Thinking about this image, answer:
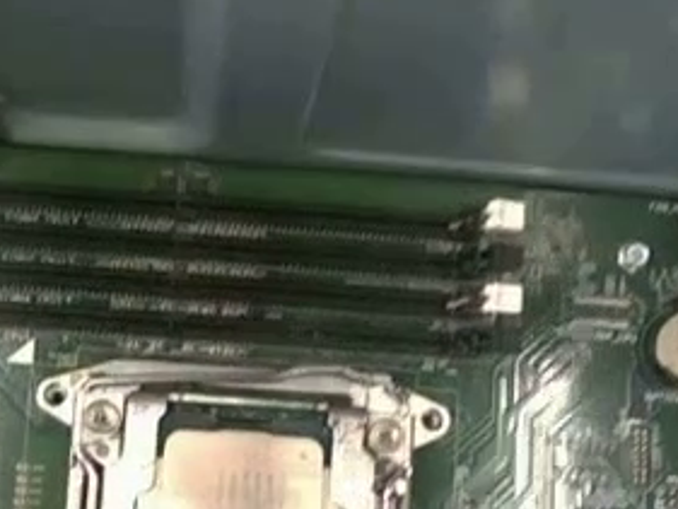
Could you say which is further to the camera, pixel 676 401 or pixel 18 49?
pixel 676 401

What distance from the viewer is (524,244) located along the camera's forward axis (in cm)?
26.0

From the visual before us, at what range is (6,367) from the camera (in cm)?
23.1

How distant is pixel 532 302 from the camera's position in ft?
0.841

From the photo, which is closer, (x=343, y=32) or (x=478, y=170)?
(x=343, y=32)

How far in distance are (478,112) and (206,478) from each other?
10.6 centimetres

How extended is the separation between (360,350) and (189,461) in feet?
0.172

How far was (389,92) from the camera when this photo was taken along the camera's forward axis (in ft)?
0.706

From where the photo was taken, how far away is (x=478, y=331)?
0.240 meters

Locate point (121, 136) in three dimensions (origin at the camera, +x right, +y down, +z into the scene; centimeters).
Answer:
(-5.6, -3.0, 24.6)

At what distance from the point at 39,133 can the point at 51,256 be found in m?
0.032

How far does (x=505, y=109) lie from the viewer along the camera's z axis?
0.221 metres

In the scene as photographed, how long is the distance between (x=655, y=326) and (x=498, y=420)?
0.049 meters

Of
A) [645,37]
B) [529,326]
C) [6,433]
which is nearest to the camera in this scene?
[645,37]

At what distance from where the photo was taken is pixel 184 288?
0.241 m

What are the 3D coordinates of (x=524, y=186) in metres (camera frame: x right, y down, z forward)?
(0.049, -0.017, 0.263)

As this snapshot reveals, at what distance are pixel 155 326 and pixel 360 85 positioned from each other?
0.078 m

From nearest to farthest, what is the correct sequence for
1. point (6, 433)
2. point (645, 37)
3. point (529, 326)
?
point (645, 37) → point (6, 433) → point (529, 326)

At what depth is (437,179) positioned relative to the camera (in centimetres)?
25.8

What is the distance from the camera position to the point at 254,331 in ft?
0.789

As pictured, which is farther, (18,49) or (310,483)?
(310,483)

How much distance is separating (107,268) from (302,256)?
5.0 cm

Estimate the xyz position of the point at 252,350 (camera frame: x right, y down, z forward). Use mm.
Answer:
(-22, 25, 241)
